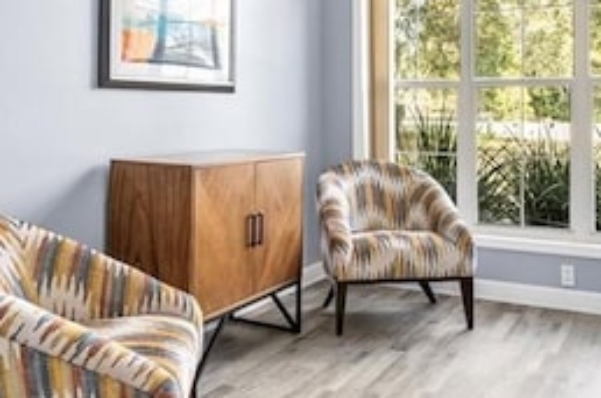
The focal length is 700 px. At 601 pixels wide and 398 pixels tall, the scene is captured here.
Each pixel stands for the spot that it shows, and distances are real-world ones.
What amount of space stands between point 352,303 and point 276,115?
1.14 metres

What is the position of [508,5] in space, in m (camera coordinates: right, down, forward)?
(1.20, -1.12, 3.91)

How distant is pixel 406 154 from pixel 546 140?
2.77 ft

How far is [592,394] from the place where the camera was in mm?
2722

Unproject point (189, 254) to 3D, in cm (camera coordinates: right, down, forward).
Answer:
(-42, 20, 267)

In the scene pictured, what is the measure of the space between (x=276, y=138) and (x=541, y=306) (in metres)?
1.72

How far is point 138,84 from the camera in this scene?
9.54 ft

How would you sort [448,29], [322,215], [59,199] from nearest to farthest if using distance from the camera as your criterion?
[59,199], [322,215], [448,29]

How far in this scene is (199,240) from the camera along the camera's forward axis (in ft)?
8.81

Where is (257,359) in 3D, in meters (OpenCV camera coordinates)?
(-0.19, 0.68, 3.10)

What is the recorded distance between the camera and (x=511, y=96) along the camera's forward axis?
157 inches

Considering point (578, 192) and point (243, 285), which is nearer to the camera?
point (243, 285)

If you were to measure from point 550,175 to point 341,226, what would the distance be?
54.0 inches

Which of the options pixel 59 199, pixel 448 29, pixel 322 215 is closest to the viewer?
pixel 59 199

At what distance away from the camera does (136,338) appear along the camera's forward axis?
1.85 m

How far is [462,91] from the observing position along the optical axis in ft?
13.5

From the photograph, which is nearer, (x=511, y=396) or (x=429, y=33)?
(x=511, y=396)

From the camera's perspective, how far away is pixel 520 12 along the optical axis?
12.8 feet

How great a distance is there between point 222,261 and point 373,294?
150 cm

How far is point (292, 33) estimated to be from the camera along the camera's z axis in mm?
4060

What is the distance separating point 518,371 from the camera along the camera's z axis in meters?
2.96

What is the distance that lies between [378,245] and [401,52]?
1493 mm

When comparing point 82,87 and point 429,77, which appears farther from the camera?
point 429,77
